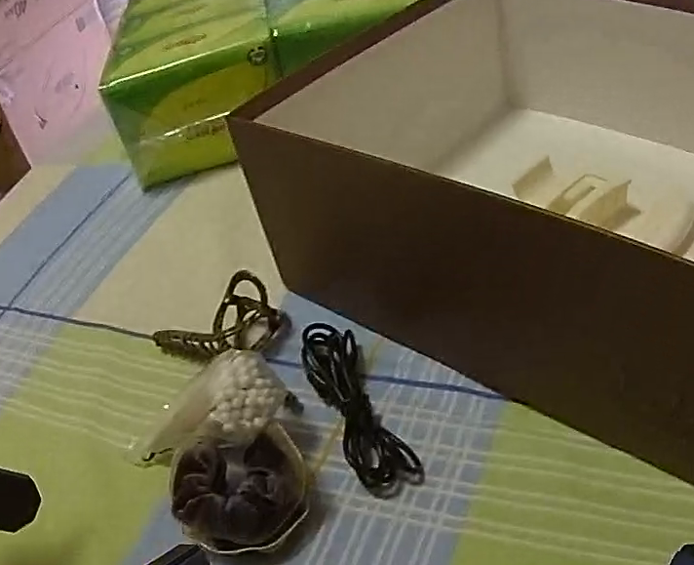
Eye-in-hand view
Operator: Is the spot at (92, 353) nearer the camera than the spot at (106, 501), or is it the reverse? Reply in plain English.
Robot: The spot at (106, 501) is closest.
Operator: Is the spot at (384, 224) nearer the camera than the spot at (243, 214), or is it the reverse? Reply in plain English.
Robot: The spot at (384, 224) is closest.
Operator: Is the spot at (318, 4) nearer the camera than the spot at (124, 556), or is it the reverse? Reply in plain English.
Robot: The spot at (124, 556) is closest.
